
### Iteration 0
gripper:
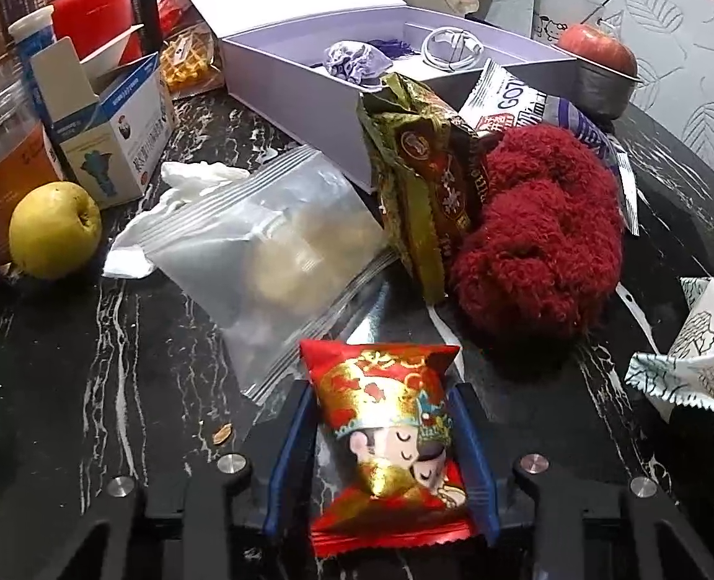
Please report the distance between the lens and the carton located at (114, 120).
17.6 cm
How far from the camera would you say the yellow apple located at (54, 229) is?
14.5 cm
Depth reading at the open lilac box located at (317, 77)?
18.6 cm

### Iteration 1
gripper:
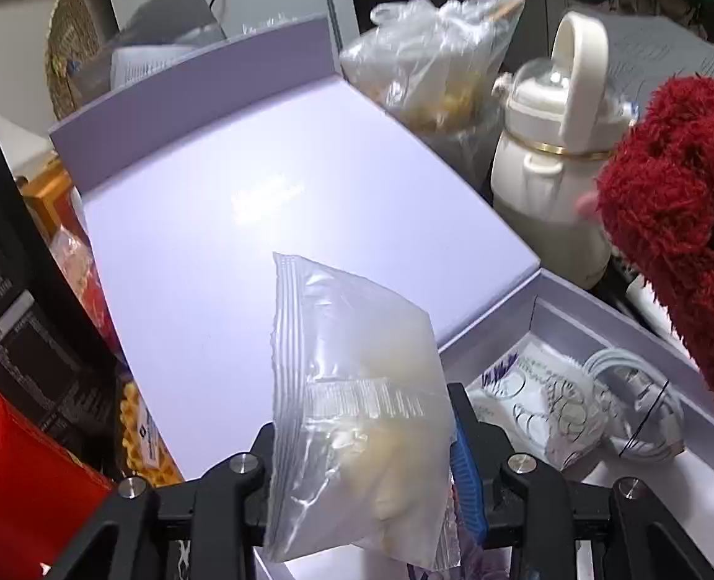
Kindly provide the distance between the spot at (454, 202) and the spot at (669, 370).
16.3 cm
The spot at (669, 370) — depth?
15.0 cm
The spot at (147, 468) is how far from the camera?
18.8 cm
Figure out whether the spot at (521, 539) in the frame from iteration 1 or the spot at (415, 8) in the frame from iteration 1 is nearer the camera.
the spot at (521, 539) in the frame from iteration 1

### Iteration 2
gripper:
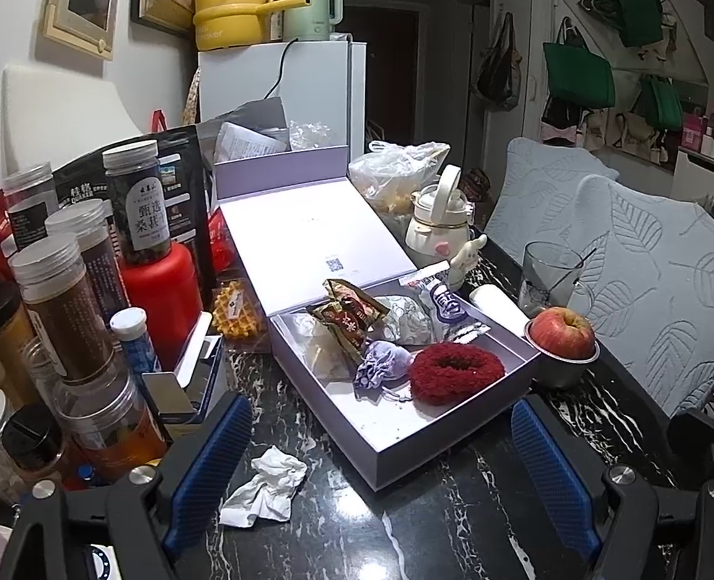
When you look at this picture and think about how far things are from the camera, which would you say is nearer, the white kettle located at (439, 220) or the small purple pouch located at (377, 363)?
the small purple pouch
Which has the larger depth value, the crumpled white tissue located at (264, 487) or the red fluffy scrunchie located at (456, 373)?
the red fluffy scrunchie
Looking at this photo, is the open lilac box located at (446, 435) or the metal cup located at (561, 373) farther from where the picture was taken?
the metal cup
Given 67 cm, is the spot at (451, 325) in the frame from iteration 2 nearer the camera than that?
yes
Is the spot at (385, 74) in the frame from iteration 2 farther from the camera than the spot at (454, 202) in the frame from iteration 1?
yes
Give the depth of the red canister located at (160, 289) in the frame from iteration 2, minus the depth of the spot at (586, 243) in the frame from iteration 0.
22.9 cm
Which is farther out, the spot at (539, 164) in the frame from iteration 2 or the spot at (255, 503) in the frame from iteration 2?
the spot at (539, 164) in the frame from iteration 2
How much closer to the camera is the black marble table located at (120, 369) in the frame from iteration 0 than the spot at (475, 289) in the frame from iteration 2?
42.3 cm
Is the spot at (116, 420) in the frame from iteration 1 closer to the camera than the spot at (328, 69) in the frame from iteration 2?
yes
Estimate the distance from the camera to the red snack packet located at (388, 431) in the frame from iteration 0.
9.1 cm
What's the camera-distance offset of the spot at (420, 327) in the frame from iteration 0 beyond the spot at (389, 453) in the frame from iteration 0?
6.1 cm
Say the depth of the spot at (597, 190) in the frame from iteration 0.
13.5 cm
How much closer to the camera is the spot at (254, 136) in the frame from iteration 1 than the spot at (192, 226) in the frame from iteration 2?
22.6 cm
